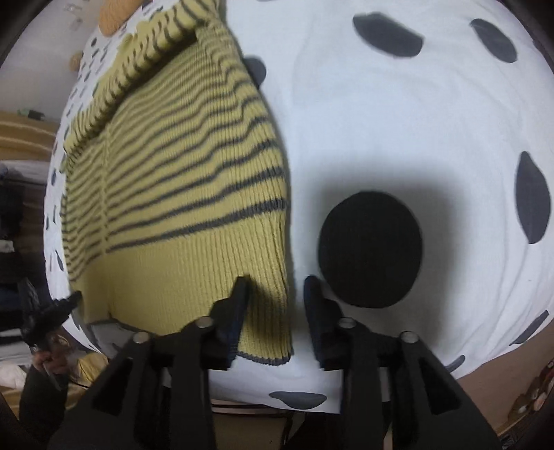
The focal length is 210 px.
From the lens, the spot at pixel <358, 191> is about 4.7 inches away.
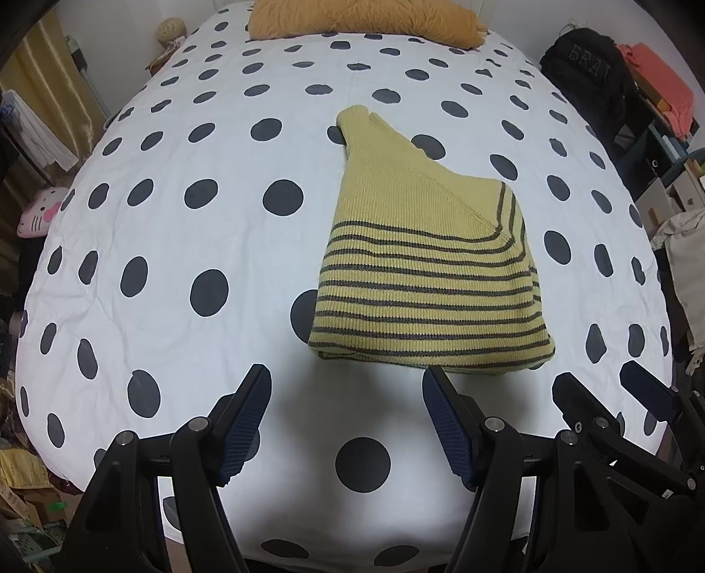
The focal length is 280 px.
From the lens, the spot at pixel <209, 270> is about 12.8 inches away.
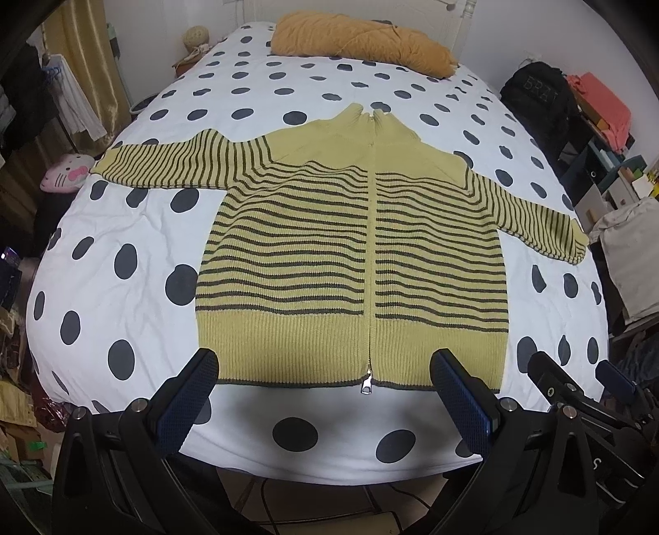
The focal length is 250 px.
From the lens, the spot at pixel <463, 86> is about 31.7 inches away.
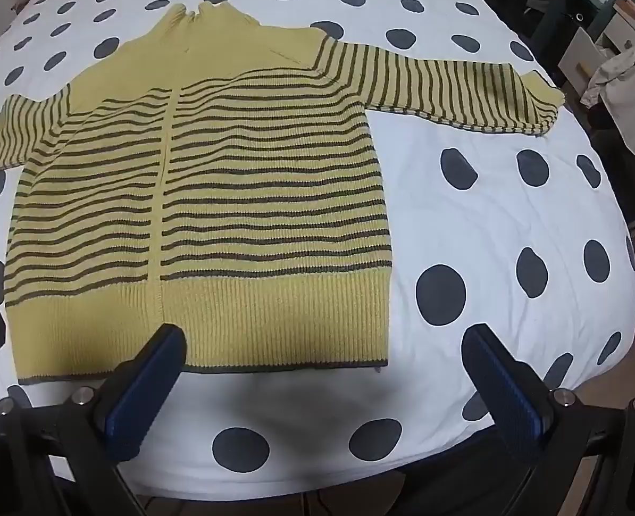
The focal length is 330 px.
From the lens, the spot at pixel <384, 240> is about 13.0 inches away.
